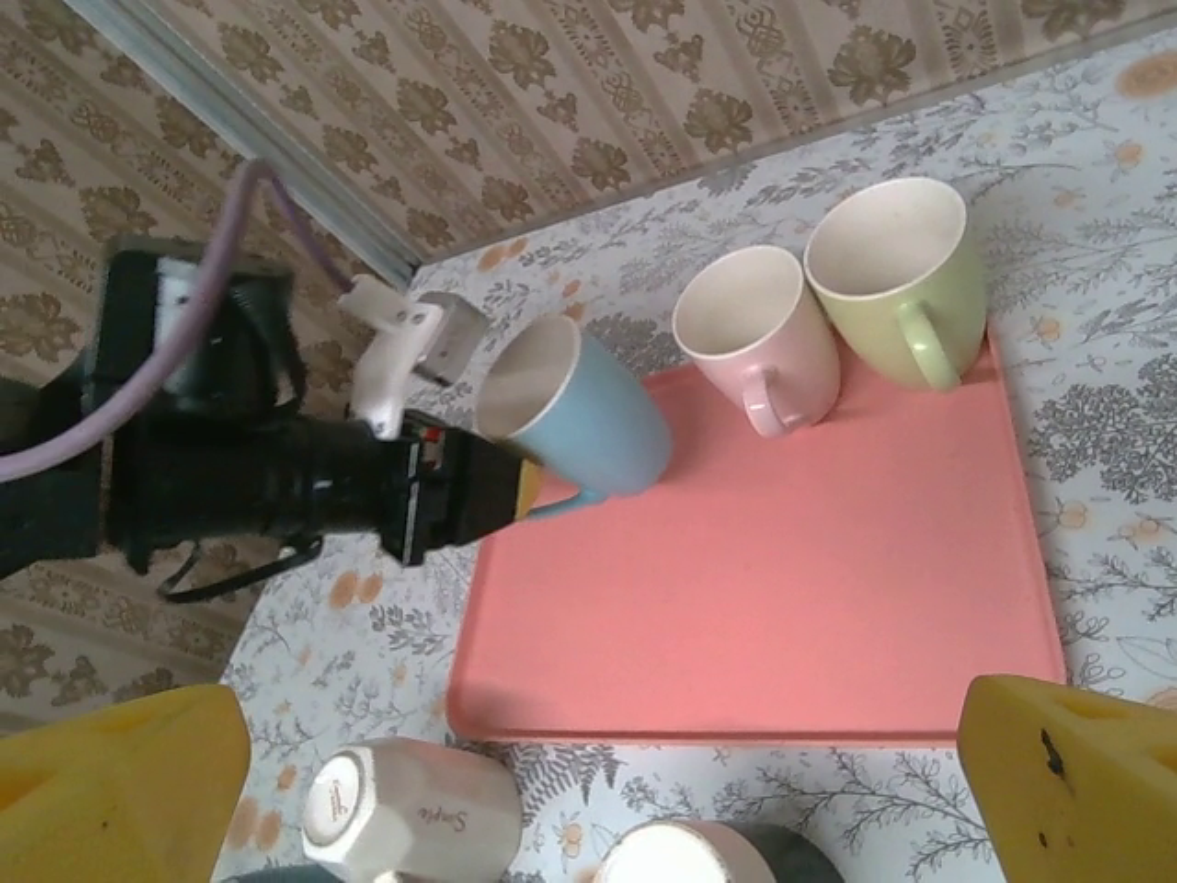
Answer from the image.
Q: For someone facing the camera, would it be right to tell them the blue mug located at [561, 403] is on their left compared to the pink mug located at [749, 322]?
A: no
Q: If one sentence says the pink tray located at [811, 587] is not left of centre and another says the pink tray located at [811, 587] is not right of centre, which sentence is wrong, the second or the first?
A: the second
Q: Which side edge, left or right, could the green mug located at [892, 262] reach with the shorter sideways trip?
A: right
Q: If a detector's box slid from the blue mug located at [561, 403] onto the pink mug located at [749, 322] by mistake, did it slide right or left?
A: right
